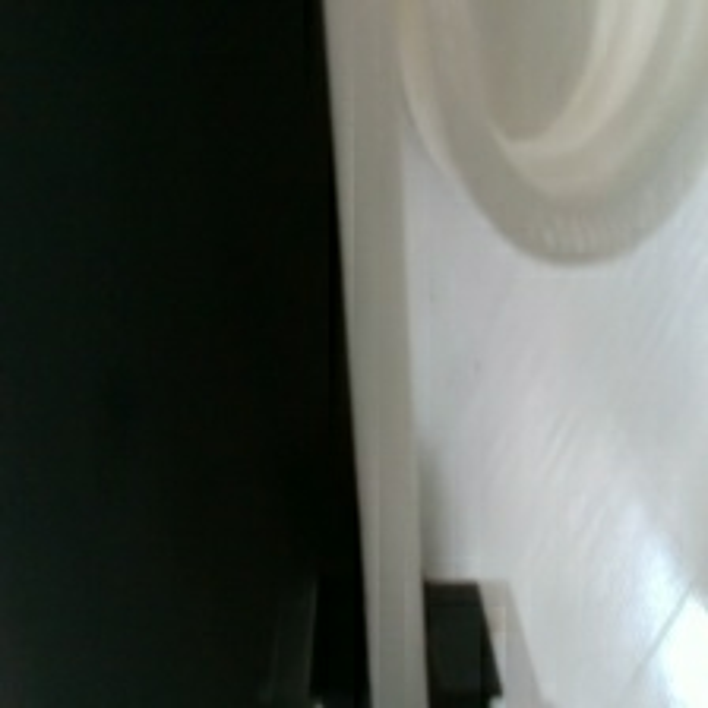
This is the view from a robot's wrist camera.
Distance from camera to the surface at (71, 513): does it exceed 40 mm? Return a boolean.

True

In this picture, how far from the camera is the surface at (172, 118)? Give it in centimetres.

6.5 cm.

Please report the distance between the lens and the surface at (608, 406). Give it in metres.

0.085 m.

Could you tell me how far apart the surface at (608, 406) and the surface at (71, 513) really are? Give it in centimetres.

8.6 cm.

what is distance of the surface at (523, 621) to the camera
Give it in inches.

3.6 in.

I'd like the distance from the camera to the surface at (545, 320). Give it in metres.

0.082 m.

